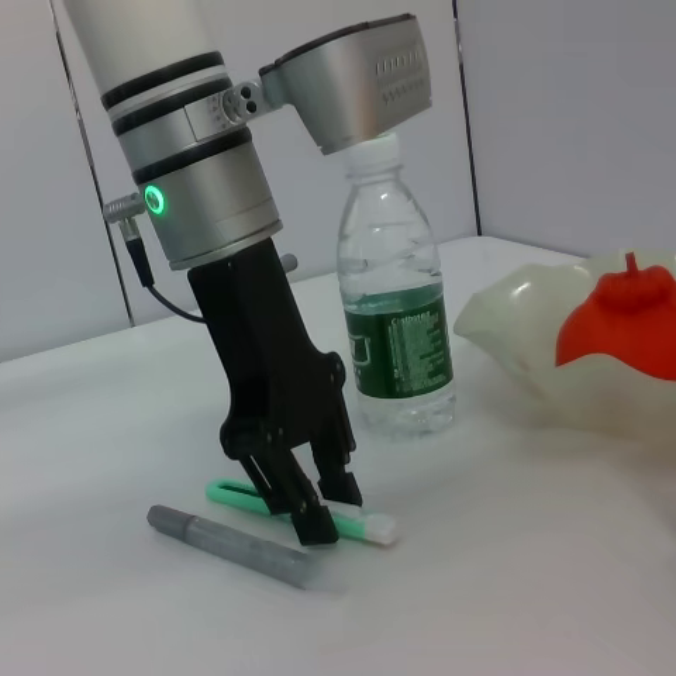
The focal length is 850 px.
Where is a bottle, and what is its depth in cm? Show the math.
Position in the image: (387, 257)
Edges: (342, 294), (441, 278)
Span in the image = √((441 - 342)² + (294 - 278)²) = 100 px
True span ≈ 5.7 cm
Distance = focal length · true span / span in the image = 850 · 5.7 / 100 = 48.5 cm
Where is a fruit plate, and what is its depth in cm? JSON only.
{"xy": [513, 320], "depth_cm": 57.2}
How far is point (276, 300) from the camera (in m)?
0.377
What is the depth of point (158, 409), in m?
0.645
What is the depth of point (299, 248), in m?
0.912
